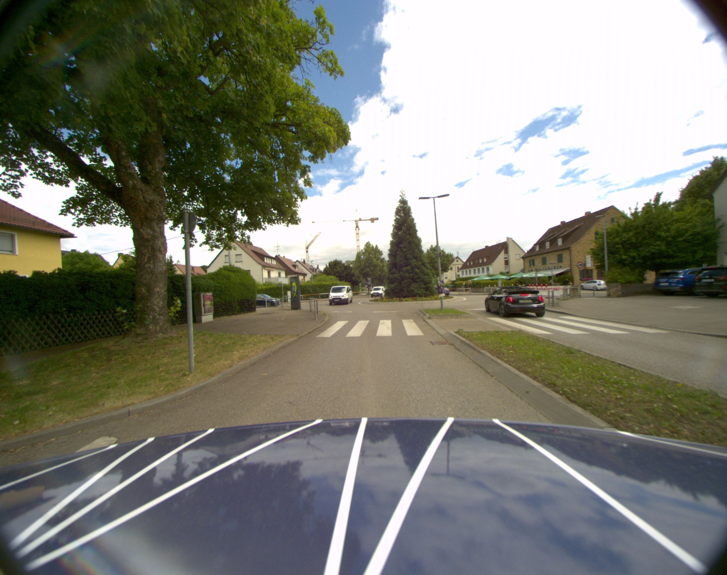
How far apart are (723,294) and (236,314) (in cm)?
2584

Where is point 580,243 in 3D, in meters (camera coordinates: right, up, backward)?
(32.38, 6.98, -38.41)

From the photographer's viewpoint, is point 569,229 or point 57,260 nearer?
point 57,260

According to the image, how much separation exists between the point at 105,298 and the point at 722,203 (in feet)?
110

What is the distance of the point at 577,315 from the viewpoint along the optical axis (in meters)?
11.6

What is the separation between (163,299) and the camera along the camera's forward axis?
6.97m

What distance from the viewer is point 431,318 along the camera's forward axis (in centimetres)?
1192

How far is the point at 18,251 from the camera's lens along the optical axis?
56.1ft

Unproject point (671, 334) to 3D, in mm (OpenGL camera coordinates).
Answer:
(8841, -1281, -7356)

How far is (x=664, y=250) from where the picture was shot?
1674 cm

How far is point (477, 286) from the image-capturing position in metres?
42.8

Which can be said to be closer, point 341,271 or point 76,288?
point 76,288

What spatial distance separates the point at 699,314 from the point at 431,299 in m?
16.7

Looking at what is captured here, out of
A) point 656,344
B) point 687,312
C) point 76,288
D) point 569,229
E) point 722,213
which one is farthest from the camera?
point 569,229

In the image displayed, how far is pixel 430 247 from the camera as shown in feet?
181

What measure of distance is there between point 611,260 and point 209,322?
2707 centimetres

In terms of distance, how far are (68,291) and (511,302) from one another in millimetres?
15636

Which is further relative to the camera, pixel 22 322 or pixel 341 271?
pixel 341 271

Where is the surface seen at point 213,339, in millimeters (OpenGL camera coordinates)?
(-4630, -1493, -7820)

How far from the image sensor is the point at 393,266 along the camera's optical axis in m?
28.2

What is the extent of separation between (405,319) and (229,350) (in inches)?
323

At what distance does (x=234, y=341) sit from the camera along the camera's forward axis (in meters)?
7.92

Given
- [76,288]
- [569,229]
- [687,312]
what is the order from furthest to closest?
[569,229] → [687,312] → [76,288]
